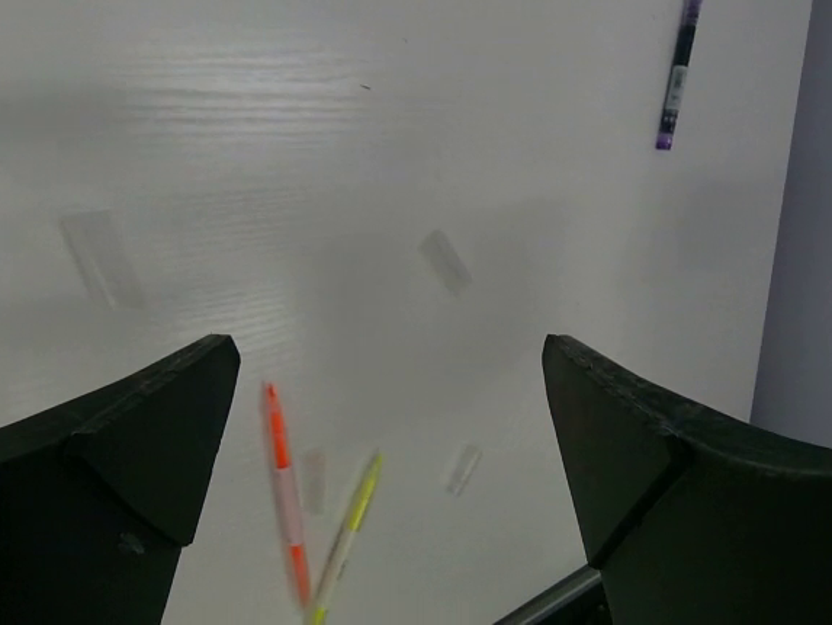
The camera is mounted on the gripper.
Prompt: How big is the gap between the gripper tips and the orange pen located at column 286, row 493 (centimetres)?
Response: I'd put it at 18.4 cm.

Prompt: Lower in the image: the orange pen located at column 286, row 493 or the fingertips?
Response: In the image, the orange pen located at column 286, row 493 appears lower than the fingertips.

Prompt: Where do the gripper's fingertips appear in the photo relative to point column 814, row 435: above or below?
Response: In the photo, the gripper's fingertips are above point column 814, row 435.

